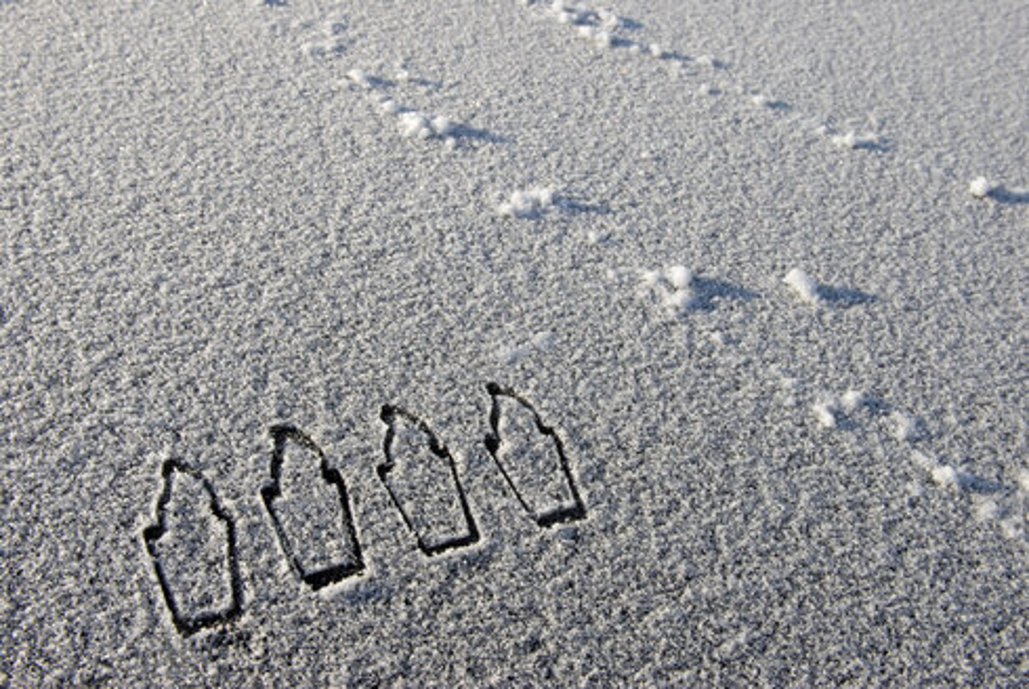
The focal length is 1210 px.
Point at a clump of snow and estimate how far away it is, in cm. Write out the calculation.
Pixel: (425, 127)
Edge pixels: (397, 122), (454, 129)
Span in pixels = sqrt((454 - 397)**2 + (129 - 122)**2) = 57 px
Physical span ~ 3.8 cm
Depth = focal length * physical span / span in pixels = 1210 * 3.8 / 57 = 80.7 cm
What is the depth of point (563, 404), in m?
0.646
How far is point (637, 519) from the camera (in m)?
0.601
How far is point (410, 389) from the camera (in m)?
0.639
